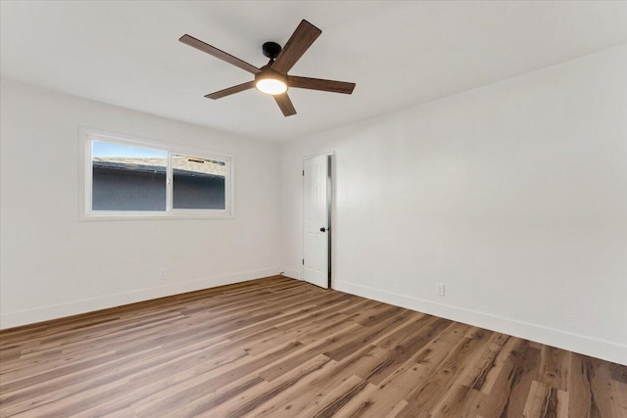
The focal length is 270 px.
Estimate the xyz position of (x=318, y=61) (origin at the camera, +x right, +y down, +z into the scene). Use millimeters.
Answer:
(47, -1299, 2408)

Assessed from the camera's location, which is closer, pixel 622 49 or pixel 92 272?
pixel 622 49

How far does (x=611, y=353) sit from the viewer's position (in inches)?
86.4

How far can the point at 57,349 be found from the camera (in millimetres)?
2363

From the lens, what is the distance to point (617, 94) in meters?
2.21

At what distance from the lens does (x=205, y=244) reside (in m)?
4.29

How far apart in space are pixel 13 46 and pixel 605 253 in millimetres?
5113

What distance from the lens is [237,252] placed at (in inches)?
184

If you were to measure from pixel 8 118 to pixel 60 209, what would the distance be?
100cm

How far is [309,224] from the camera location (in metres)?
4.70

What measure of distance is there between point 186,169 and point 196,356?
2.84m

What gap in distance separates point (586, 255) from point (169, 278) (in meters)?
4.66

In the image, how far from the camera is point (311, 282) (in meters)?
4.61

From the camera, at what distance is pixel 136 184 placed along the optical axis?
3732 millimetres

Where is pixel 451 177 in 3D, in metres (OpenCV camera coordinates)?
(1.55, -0.35, 3.10)

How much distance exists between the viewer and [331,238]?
4348 millimetres

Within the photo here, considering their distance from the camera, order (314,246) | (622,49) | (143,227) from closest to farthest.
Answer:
(622,49)
(143,227)
(314,246)

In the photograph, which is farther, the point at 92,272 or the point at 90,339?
the point at 92,272

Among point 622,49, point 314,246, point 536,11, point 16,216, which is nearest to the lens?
point 536,11

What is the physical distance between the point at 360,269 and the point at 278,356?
1.97 m

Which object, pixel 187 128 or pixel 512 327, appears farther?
pixel 187 128

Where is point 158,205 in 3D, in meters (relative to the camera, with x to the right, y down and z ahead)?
(-2.22, -0.06, 3.91)

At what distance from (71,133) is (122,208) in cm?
100
